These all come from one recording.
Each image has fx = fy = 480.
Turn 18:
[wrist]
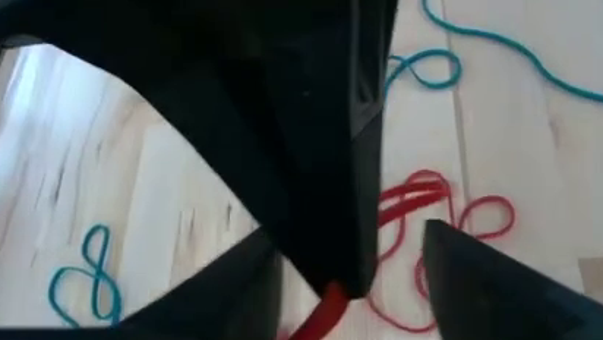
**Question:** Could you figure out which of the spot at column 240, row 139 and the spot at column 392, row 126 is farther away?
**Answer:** The spot at column 392, row 126

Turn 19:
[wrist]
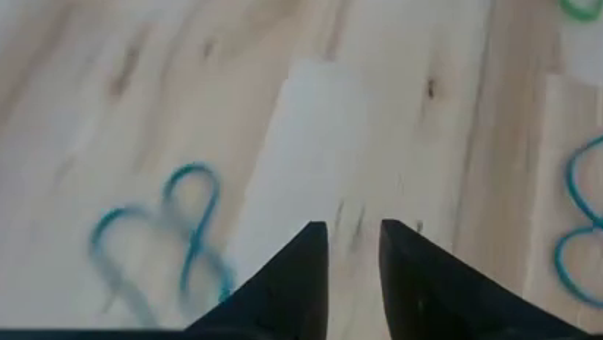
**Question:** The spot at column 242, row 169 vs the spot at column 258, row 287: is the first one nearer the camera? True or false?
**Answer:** False

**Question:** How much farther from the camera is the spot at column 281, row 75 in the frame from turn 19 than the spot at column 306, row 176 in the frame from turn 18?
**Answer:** 16 centimeters

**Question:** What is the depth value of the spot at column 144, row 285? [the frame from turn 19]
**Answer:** ~21 centimeters

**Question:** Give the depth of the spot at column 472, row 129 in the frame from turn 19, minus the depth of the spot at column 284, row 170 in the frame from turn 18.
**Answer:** 15 centimeters

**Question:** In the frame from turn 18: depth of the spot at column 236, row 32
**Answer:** ~8 centimeters

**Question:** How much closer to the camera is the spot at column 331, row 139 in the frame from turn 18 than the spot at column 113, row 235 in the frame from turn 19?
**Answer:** 14 centimeters

